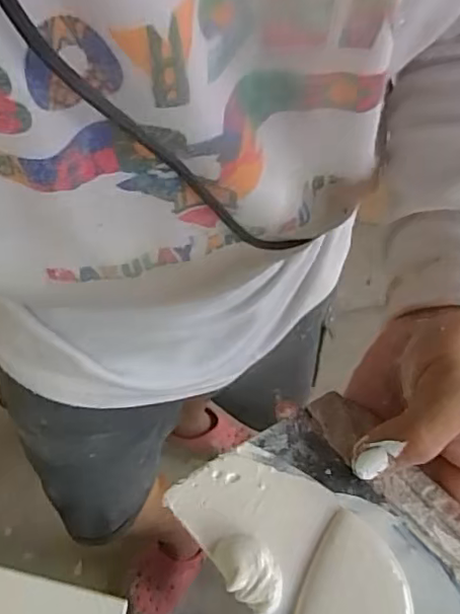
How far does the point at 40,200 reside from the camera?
0.278 meters

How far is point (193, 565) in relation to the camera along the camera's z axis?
1048mm

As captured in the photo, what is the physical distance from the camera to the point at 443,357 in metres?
0.248

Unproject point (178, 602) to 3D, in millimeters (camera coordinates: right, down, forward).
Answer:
(-96, 555, 1053)

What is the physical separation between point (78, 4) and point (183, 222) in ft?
0.440

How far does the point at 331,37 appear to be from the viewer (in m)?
0.252

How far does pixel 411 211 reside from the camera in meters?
0.340

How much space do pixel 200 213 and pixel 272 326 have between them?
10.14 inches

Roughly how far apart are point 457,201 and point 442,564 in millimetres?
186

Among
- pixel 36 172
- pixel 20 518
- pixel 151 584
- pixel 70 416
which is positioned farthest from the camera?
pixel 20 518

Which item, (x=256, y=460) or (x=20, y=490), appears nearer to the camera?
(x=256, y=460)

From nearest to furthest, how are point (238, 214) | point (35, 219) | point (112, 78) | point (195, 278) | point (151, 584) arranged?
point (112, 78), point (35, 219), point (238, 214), point (195, 278), point (151, 584)

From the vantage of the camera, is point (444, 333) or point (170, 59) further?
point (444, 333)

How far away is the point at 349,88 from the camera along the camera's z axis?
27.4 centimetres

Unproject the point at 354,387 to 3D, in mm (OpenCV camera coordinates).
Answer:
(64, 42, 303)

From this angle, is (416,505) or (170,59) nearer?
(170,59)

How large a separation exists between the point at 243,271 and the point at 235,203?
0.309 ft

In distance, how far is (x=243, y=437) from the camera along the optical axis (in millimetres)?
1218

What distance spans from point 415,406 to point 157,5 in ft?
0.570

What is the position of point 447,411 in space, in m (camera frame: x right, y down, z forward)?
(0.086, 0.042, 0.233)

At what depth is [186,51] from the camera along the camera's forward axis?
0.730 ft

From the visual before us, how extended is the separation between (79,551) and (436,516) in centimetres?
102.0

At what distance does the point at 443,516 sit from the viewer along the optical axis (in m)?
0.240
